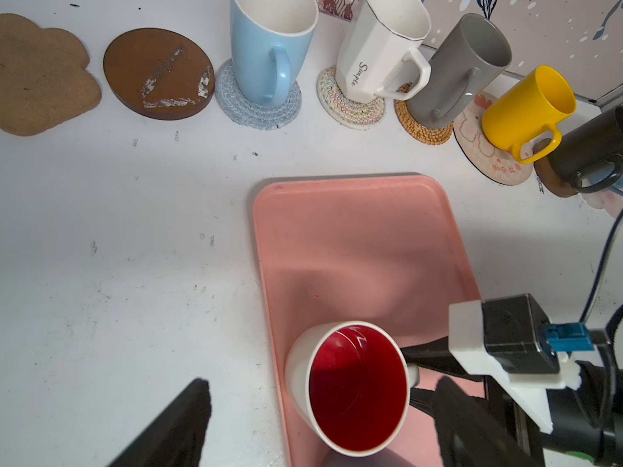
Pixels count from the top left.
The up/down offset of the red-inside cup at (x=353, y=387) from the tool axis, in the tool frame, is 0.165 metres down.
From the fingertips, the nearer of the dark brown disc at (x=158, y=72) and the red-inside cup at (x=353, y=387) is the red-inside cup.
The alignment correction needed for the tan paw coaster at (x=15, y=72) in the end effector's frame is 0.286 metres left and 0.094 metres up.
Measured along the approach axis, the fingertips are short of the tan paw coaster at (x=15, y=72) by 0.242 metres.
